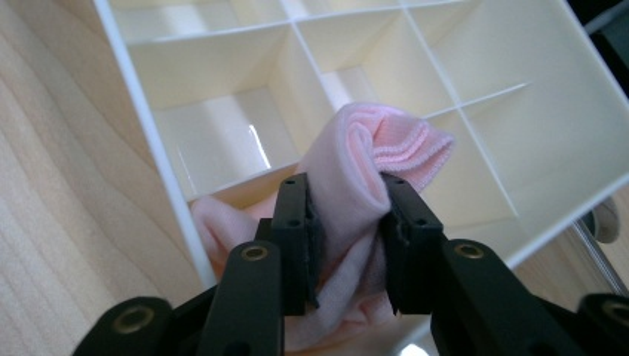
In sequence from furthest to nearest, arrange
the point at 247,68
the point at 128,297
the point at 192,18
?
1. the point at 192,18
2. the point at 247,68
3. the point at 128,297

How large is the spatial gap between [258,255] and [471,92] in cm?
18.5

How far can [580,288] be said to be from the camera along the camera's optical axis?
0.213m

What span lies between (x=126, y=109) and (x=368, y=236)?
0.426ft

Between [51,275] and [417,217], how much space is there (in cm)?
13.7

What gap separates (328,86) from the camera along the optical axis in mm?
186

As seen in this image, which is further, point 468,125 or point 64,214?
point 468,125

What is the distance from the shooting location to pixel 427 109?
0.552 feet

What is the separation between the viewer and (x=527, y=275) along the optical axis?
0.201 metres

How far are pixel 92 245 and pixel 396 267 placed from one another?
0.122 meters

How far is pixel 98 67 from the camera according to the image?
0.497 feet

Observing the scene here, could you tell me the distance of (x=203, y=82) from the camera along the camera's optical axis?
146 millimetres

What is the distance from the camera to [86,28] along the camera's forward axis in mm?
155

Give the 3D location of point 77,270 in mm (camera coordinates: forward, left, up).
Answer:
(126, 93, -36)

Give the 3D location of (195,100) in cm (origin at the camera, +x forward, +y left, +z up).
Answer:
(15.7, 5.8, 3.9)

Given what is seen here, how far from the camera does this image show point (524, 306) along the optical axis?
52mm

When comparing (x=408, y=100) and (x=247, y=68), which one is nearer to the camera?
(x=247, y=68)
